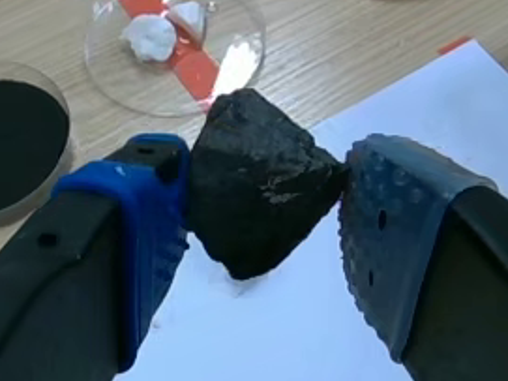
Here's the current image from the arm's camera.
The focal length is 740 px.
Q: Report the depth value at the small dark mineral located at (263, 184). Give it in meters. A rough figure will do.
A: 0.13 meters
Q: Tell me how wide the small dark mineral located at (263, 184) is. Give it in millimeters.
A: 26 millimeters
